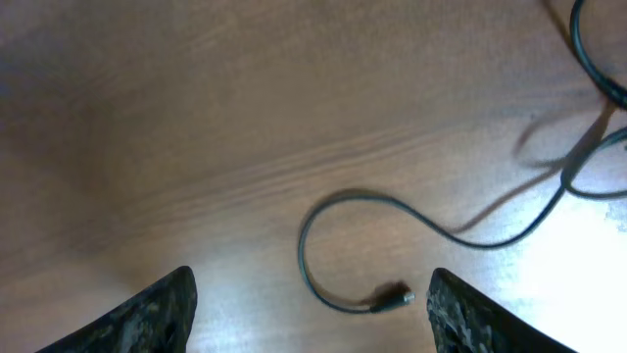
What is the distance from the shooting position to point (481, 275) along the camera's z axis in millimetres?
333

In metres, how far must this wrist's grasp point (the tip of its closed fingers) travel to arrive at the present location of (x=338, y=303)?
0.301

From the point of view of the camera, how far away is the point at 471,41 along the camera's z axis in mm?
287

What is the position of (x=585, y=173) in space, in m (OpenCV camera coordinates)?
(0.256, -0.002, 0.294)

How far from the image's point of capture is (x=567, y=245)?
1.019 feet

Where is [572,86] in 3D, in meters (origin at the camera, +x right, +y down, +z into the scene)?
(0.233, -0.079, 0.280)

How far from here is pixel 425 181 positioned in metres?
0.322

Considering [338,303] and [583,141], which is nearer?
[583,141]

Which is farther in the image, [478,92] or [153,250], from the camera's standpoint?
[153,250]

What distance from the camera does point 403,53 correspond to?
300 mm

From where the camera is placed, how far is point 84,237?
42.0 cm

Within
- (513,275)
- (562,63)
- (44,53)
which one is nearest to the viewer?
(562,63)

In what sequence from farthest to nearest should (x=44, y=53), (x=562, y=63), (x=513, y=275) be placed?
(x=44, y=53)
(x=513, y=275)
(x=562, y=63)

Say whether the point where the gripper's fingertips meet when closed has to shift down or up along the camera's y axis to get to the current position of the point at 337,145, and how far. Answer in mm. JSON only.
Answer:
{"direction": "up", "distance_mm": 65}

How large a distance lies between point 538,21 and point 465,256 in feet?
0.753

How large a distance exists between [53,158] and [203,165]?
0.685 feet

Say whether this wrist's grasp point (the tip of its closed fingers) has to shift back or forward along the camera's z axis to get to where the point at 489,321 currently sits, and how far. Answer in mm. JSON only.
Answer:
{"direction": "back", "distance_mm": 29}

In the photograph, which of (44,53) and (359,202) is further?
(44,53)

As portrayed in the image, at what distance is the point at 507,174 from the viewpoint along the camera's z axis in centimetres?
30.6

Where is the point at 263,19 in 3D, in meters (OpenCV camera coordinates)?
(-0.048, -0.156, 0.316)

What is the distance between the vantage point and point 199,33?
0.331 m

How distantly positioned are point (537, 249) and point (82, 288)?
567mm

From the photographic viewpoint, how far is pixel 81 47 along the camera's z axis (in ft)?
1.180

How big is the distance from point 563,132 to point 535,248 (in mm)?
116

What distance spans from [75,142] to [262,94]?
0.250m

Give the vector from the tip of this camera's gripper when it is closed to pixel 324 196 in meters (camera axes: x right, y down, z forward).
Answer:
(0.015, -0.012, 0.250)

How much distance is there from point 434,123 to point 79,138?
41.2cm
